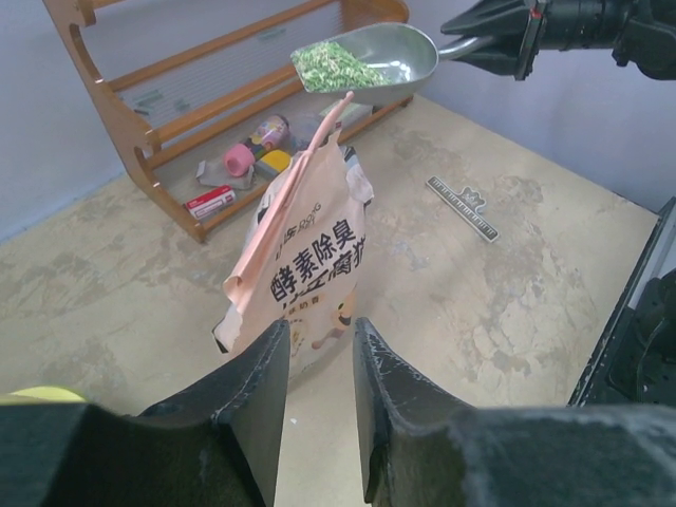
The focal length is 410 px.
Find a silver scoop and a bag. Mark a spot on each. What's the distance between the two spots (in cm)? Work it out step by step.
Silver scoop: pixel (393, 48), depth ~ 41.0 cm
Bag: pixel (297, 269), depth ~ 33.2 cm
Gap in the image plane ~ 23.7 cm
Depth gap = 41.0 - 33.2 = 7.8 cm
Straight-line distance = sqrt(gap in the image plane**2 + depth gap**2) = sqrt(23.7**2 + 7.8**2) = 25.0 cm
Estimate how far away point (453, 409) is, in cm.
7.0
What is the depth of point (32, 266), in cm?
54.9
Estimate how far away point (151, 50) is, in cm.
56.2
